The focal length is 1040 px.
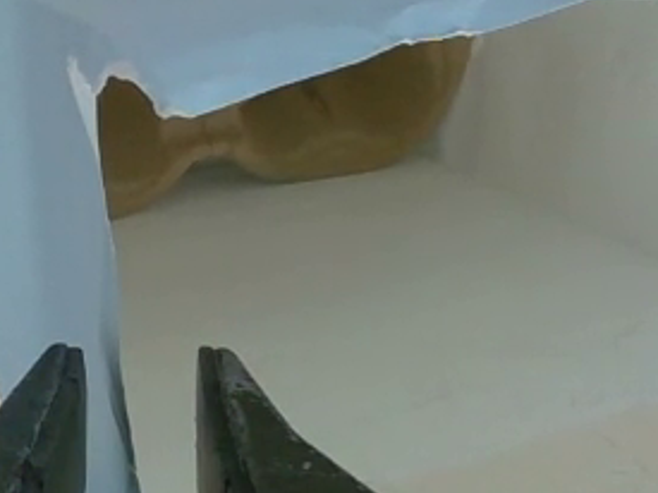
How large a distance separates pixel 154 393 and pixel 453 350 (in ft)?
0.273

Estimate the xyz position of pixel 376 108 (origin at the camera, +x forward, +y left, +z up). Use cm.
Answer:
(43.0, -1.7, 5.6)

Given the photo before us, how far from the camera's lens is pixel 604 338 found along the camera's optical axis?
0.298m

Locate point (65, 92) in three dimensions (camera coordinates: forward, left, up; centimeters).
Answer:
(14.1, 3.7, 2.2)

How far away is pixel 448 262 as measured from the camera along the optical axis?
0.348 m

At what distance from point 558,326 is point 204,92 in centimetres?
19.7

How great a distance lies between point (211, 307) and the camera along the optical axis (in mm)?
325

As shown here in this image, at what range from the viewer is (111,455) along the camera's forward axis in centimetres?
14.4

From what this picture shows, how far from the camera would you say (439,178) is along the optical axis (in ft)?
1.395

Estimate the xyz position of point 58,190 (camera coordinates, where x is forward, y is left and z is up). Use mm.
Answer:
(153, 41, 9)

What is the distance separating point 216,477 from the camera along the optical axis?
12.0 cm

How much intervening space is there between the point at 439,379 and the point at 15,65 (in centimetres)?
15.2

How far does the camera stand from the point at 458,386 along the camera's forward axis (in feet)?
0.914

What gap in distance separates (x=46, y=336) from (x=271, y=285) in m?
0.172

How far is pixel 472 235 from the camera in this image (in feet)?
1.203

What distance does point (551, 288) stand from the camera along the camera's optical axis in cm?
32.6

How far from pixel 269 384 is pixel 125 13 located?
157 mm
